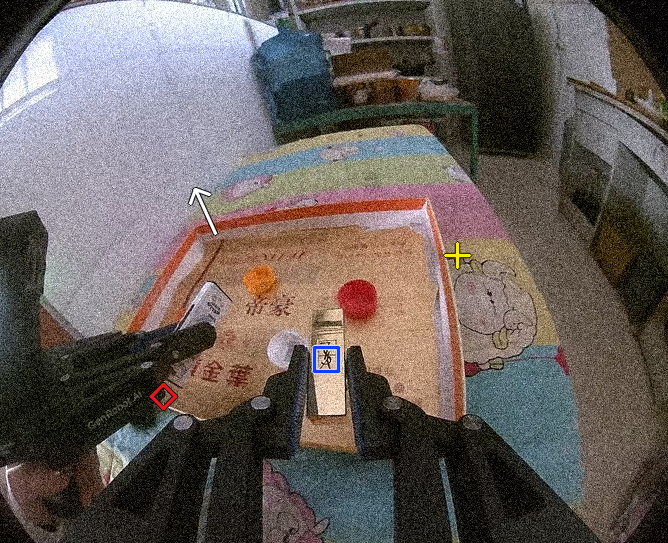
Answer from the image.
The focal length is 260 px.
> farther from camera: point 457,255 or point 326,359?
Point 457,255
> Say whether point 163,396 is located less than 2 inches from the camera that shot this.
No
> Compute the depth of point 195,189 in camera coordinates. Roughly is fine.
19 inches
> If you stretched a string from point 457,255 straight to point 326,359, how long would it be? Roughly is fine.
7 inches
